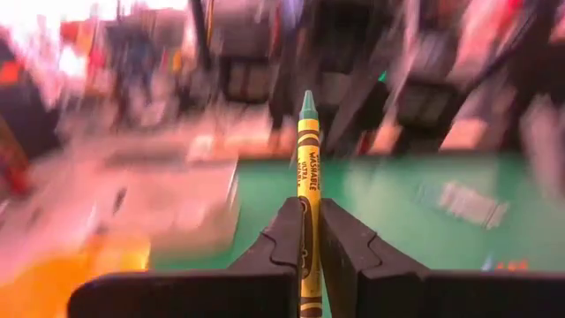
- Can you tell how far the yellow paper-wrapped crayon near (307,168) is from the camera, in m?
- 0.105 metres or so.
- Can you tell how far the spot at (463,151) is from the camera, in m?
- 0.590 metres or so.
- Can you tell how far the spot at (154,200) is from the camera, in m?
- 0.518 metres or so.
- Can you tell how far the spot at (531,235) is from the camera, in m?
- 0.367 metres or so.
- Can you tell how far the spot at (4,166) is from the camera, in m?
- 2.458 metres or so.
- Can you tell how far the spot at (502,147) is from the camera, in m?
- 0.564 metres or so.
- How much distance lies between the spot at (154,200) and the yellow paper-wrapped crayon near (307,168), point to point, in m?
- It comes to 0.485 metres.
- How far would I have to move to get from the spot at (463,151) to the spot at (4,166) in a straight line, in m?
- They're about 3.368 metres apart.
